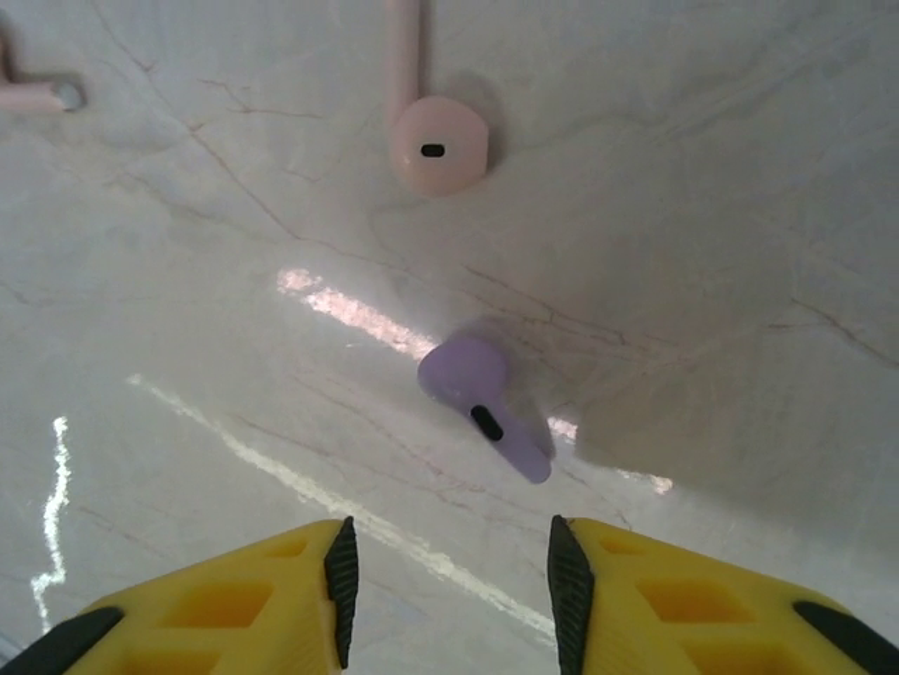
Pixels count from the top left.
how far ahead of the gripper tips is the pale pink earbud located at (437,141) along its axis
22 mm
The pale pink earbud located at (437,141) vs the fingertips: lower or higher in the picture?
Higher
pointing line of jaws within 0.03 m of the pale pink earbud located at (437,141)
No
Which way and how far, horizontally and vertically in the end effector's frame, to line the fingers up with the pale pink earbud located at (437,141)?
Left 2 mm and up 62 mm
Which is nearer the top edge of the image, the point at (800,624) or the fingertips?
The fingertips
